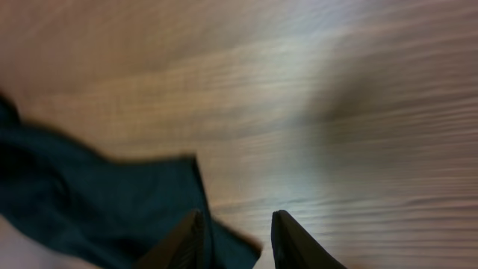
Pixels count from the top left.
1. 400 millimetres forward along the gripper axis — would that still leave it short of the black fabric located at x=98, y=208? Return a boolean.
False
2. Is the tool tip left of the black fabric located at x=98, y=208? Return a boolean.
False
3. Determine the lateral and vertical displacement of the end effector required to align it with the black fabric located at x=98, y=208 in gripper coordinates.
212 millimetres left, 185 millimetres down
